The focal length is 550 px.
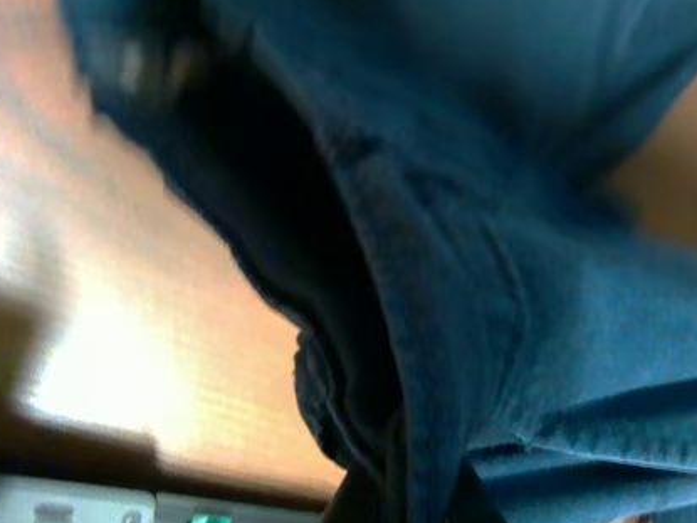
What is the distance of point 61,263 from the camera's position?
0.269m

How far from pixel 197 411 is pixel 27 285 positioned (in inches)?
4.22

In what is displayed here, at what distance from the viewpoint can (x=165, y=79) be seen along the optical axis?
0.857 feet

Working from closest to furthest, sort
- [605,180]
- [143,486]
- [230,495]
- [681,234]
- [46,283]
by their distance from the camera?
[46,283], [143,486], [230,495], [605,180], [681,234]

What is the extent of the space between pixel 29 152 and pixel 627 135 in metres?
0.393

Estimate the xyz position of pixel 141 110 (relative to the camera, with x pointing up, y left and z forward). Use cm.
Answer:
(6.9, 9.4, 26.2)

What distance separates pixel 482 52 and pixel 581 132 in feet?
0.364

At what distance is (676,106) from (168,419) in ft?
1.459

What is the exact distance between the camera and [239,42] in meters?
0.256

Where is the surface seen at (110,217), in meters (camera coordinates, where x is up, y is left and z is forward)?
(0.021, 0.112, 0.273)

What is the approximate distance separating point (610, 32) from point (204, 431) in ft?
1.238

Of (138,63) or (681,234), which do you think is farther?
(681,234)

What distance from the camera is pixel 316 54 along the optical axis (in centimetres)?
27.0

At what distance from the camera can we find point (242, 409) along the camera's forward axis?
0.325 meters

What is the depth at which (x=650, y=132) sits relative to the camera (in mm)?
420

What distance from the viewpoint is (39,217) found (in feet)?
0.857

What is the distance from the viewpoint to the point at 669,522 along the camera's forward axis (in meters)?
0.541

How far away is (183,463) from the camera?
1.040 feet

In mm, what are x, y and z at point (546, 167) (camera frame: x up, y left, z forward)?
(67, -142, 377)

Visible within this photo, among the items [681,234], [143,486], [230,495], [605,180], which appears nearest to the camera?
[143,486]

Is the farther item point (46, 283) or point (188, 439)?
point (188, 439)

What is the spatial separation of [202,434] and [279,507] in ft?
0.253

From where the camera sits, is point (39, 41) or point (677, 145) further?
point (677, 145)
